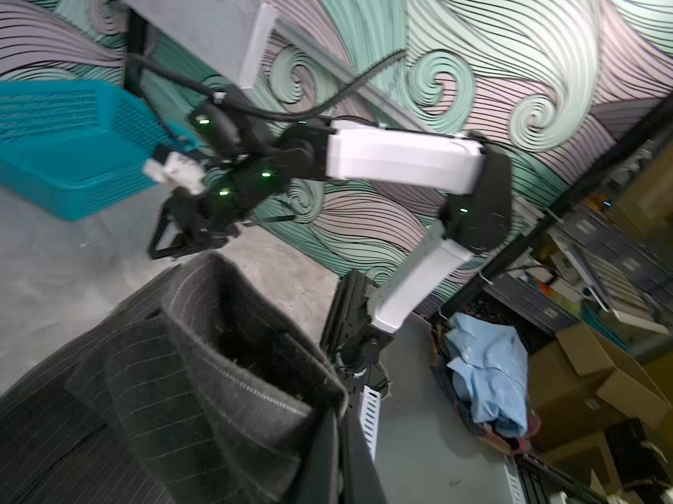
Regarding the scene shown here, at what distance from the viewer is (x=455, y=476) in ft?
1.764

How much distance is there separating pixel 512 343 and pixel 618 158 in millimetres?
437

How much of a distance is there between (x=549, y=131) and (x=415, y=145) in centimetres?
46.1

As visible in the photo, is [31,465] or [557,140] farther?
[557,140]

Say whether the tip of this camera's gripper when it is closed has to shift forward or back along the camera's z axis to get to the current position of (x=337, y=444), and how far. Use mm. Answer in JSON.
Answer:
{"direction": "back", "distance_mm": 19}

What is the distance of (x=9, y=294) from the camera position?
0.387 meters

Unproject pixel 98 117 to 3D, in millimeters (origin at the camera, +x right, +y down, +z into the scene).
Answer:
(-576, -304, 689)

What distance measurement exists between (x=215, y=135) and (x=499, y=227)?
35.2 cm

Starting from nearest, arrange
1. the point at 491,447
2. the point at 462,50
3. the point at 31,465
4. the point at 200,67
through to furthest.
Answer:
1. the point at 31,465
2. the point at 462,50
3. the point at 491,447
4. the point at 200,67

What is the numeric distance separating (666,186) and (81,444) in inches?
37.77

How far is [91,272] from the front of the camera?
1.521 feet

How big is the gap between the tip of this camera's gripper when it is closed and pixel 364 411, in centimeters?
49.9

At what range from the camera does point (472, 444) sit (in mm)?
613

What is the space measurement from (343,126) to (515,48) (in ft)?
1.510

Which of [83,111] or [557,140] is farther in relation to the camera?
[83,111]

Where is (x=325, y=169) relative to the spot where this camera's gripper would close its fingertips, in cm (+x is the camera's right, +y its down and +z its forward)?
(-1.2, -14.3, 24.3)

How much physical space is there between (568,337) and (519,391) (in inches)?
61.87

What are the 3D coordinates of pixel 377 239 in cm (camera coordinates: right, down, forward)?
(11.6, -3.3, 81.3)

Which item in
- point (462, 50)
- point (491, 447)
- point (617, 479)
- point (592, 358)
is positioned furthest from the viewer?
point (592, 358)

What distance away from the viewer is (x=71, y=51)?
1.928 ft

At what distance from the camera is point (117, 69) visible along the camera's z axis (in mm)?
697

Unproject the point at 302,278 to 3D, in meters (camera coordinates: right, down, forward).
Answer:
(-0.086, 0.064, 0.709)

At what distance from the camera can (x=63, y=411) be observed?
12.37 inches

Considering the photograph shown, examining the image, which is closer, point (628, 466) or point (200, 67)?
point (200, 67)

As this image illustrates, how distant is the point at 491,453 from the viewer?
0.623 metres

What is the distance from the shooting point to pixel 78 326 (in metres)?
0.401

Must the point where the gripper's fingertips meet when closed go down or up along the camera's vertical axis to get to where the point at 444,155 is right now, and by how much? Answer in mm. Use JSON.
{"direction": "up", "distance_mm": 155}
